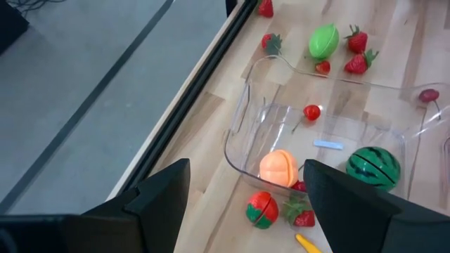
If the cherry at [311, 112] gets towed away from the middle of the image, which side goes last, left or right? -> left
Suppose two copies of the cherry at [311, 112] slid sideways at the same speed in opposite directions. Which way, left or right, is the one that exits the photo first going? -> right
A person stands in front of the camera, facing it. Which of their hands, right or left, is farther from the toy watermelon at [373, 167]? -> right
